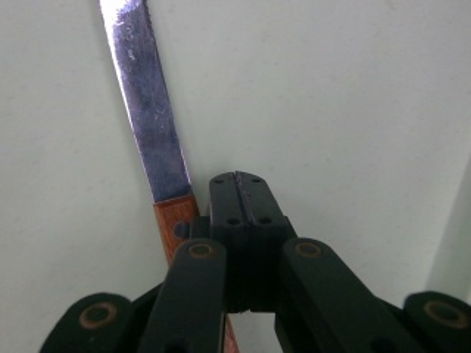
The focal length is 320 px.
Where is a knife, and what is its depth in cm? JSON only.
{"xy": [167, 165], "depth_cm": 11.4}
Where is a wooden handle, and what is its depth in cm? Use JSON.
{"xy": [177, 209], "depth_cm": 9.4}
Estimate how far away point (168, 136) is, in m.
0.11
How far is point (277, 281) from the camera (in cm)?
7.8
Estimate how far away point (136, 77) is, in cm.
11.2
